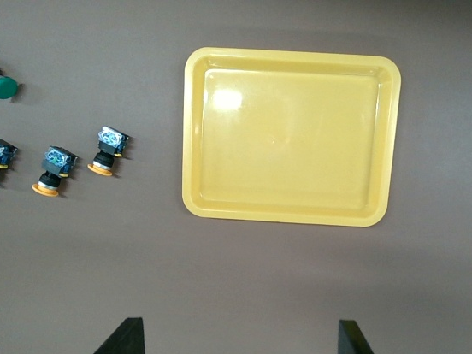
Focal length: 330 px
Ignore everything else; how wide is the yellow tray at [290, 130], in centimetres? It measures about 33.8 cm.
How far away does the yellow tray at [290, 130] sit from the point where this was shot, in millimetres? It's roughly 550 mm from the lens.
